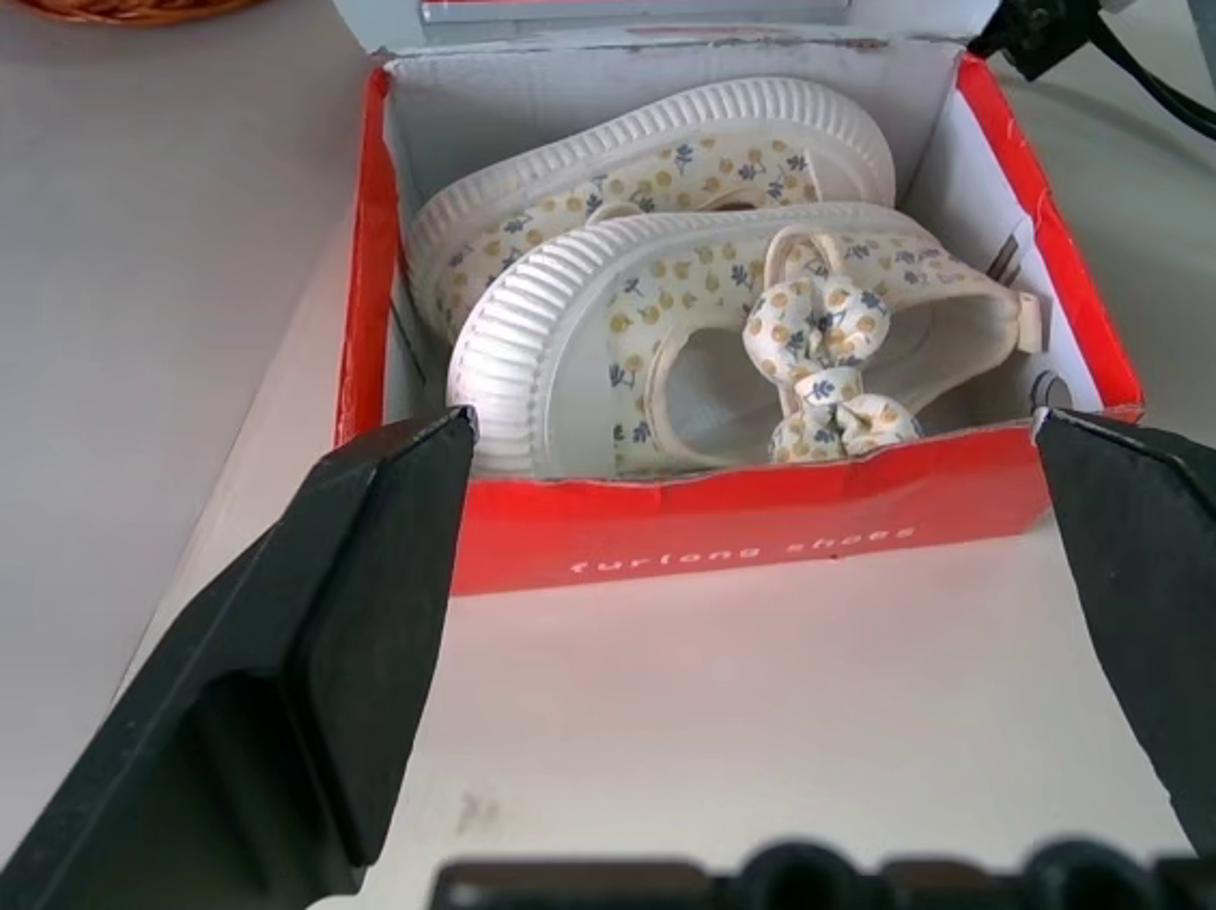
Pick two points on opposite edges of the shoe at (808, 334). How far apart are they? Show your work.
Actual size ≈ 15.2 cm
Edge pixels: (452, 358), (1025, 321)
Apparent size = √((1025 − 452)² + (358 − 321)²) = 574 px
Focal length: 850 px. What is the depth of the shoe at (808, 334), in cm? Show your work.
Distance from the camera = focal length × actual size / apparent size = 850 × 15.2 / 574 = 22.5 cm
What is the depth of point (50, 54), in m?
0.355
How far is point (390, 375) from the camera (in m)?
0.203
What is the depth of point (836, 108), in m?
0.262
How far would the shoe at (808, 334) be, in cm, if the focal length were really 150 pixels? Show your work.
Distance from the camera = focal length × actual size / apparent size = 150 × 15.2 / 574 = 4.0 cm
